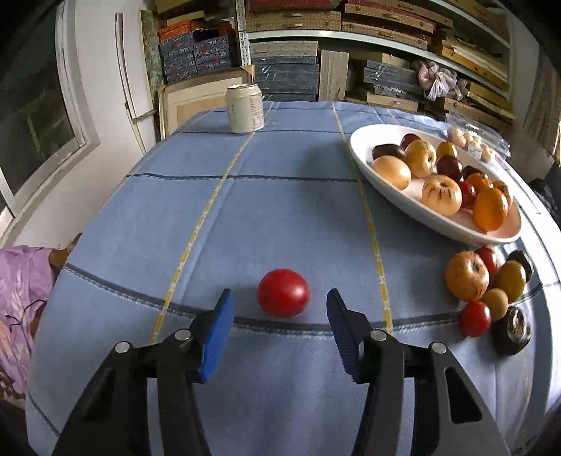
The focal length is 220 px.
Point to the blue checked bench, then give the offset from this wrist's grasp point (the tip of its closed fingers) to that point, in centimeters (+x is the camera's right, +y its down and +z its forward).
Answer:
[281, 210], offset (-0.1, -6.1, 7.1)

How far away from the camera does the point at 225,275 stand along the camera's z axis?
0.512ft

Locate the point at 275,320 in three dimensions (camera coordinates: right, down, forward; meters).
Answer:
(-0.004, 0.052, 0.132)

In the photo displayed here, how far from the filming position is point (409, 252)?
0.161m

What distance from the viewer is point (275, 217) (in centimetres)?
19.6

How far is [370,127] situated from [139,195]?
33.1 cm

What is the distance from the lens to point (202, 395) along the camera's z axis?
9.7cm

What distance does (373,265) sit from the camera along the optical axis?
15.6 centimetres

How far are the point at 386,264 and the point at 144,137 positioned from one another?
151.1 cm

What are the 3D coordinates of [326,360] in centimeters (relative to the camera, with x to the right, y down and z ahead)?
(2.7, 7.2, 11.2)

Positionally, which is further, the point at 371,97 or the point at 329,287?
the point at 371,97

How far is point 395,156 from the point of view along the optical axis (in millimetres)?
201

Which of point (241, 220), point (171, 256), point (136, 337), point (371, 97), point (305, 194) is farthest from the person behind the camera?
point (371, 97)

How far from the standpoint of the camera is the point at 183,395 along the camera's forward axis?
0.142 feet

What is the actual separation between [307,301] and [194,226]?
5.12 inches

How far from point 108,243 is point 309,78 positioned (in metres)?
1.308

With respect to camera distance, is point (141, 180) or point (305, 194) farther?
point (141, 180)

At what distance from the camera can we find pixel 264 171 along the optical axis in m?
0.252
